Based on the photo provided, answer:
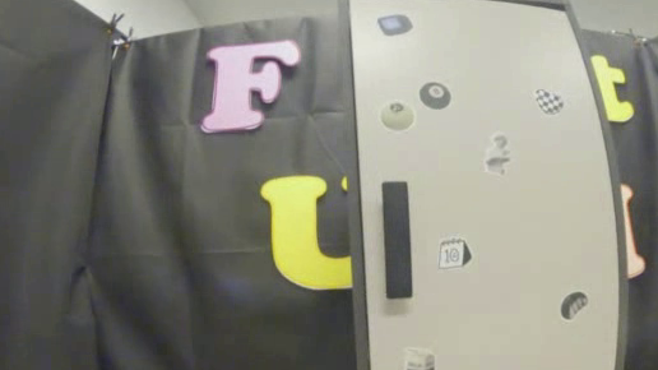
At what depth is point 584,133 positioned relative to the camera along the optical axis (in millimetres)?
387

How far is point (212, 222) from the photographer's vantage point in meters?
0.77

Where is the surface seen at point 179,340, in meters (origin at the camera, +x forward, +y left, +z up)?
(0.746, 0.316, -0.354)

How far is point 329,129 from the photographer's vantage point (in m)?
0.80

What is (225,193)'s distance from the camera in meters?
0.78

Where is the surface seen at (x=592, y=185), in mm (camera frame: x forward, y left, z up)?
(375, -283, 7)

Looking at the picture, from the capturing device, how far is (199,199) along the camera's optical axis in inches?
30.59

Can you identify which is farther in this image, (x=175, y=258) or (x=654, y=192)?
(x=175, y=258)

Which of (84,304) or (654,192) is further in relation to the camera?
(84,304)

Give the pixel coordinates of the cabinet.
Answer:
[491,235]

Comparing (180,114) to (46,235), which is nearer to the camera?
(46,235)

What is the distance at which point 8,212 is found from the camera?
1.902 ft

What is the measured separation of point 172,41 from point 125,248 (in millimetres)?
539

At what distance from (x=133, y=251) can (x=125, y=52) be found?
20.60 inches

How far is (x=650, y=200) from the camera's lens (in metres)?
0.59

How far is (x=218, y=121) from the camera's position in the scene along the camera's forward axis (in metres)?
0.81

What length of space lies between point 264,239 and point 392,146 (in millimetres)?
450

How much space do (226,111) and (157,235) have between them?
12.59 inches
